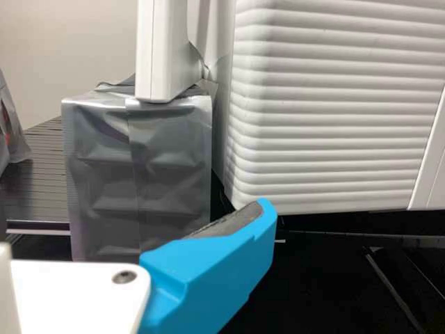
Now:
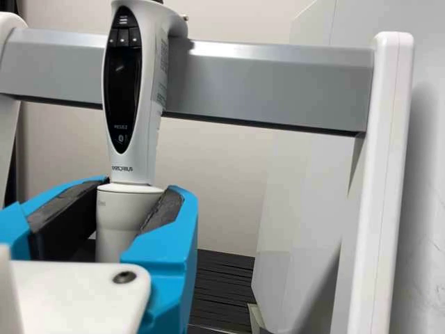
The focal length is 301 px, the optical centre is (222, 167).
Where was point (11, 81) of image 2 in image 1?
out of view
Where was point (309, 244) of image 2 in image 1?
out of view
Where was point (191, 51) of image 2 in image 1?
out of view
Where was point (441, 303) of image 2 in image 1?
out of view
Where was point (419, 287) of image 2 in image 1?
out of view
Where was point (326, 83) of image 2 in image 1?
out of view
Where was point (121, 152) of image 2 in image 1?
out of view
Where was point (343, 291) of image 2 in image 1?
out of view
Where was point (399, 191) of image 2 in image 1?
out of view
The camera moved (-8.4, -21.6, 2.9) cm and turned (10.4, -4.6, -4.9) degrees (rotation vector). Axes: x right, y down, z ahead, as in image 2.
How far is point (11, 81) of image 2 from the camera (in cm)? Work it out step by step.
Match in image 1: out of view, so can't triangulate
Depth by eye ≈ 21.5 cm
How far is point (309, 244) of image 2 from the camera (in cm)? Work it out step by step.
Match in image 1: out of view, so can't triangulate
Depth by eye ≈ 31.2 cm
